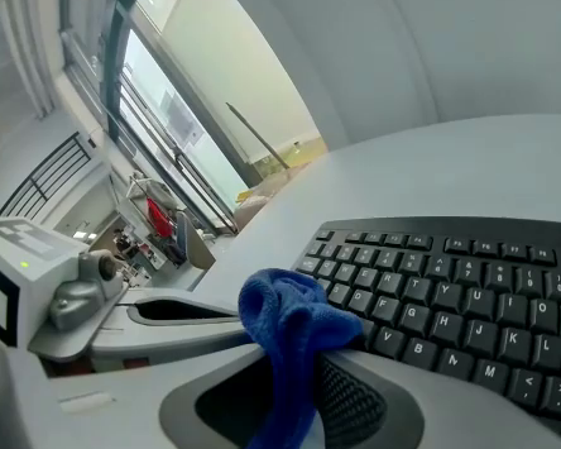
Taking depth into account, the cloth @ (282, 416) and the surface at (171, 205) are 9.7 feet apart.
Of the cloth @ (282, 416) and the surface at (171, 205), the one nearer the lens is the cloth @ (282, 416).
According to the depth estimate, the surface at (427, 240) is 0.4 feet from the camera.
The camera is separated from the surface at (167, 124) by 5.5 feet.
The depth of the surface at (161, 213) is 7.7 feet.
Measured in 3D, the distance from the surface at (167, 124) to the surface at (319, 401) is 7.3 feet.
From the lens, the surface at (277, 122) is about 3.6 feet away.
